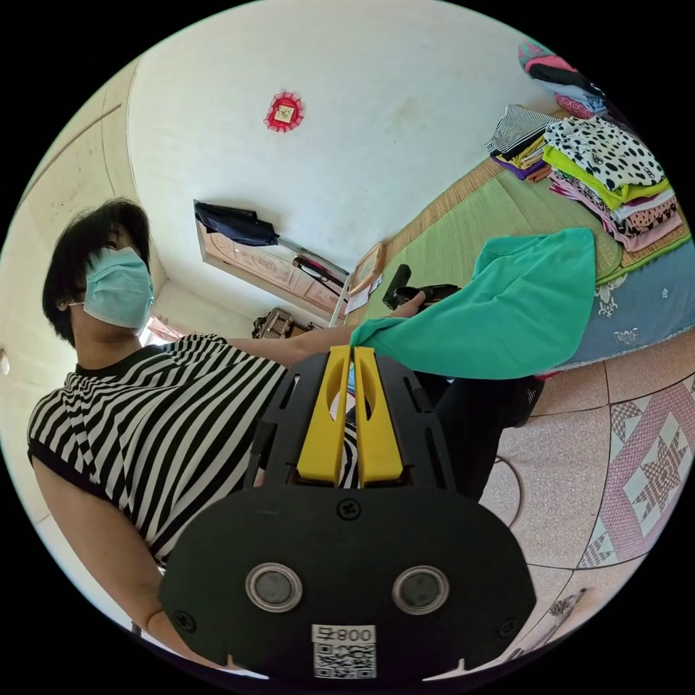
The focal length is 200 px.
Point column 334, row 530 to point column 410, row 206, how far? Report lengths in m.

~1.653 m

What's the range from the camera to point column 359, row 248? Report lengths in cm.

~170.1 cm

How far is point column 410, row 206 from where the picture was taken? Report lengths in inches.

~47.2 in

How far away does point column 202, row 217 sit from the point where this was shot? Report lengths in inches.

~57.6 in

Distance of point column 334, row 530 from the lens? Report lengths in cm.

~4.0 cm

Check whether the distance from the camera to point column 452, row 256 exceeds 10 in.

yes

